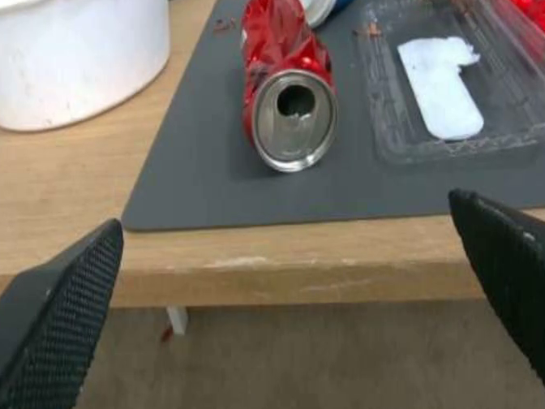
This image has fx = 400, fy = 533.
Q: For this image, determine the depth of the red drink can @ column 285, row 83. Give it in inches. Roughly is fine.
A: 9 inches
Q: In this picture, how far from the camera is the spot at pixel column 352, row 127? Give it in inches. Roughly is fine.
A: 11 inches
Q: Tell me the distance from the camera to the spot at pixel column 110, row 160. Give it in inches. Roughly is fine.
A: 12 inches
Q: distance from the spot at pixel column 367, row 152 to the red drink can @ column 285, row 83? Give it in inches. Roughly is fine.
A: 3 inches
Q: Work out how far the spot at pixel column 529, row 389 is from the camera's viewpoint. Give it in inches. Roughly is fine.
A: 38 inches
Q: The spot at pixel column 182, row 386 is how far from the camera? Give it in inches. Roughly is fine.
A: 41 inches
